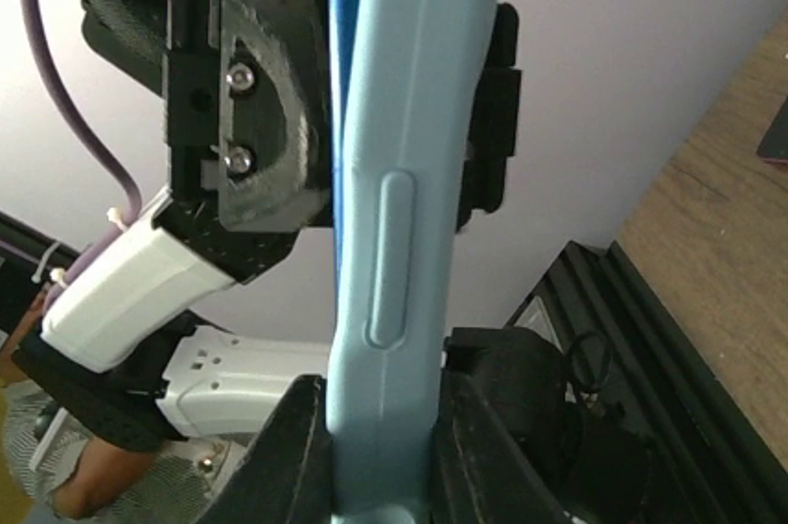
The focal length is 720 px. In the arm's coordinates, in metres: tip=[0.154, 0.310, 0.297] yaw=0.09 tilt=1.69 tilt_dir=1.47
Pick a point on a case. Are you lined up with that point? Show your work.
Case: at (420, 85)
Going straight down, the gripper lands: below the image
Gap right in the image ≈ 0.041 m
Gap up in the image ≈ -0.020 m, after correcting for the viewing angle (in raw pixels, the point is above the landing spot)
Image right, in the arm's axes = (cos(yaw), sin(yaw)) = (cos(0.09), sin(0.09)) = (0.996, 0.090)
Image up, in the arm's axes = (-sin(yaw), cos(yaw)) = (-0.090, 0.996)
Move = gap right × image right + gap up × image up = 0.041 × (0.996, 0.090) + (-0.020) × (-0.090, 0.996) = (0.043, -0.016) m
Goal = tip + move = (0.154, 0.310) + (0.043, -0.016) = (0.197, 0.294) m
Distance to move = √(0.043² + (-0.016)²) = 0.046 m
Lined up (within 0.02 m)? 0.046 ≥ 0.02, so no
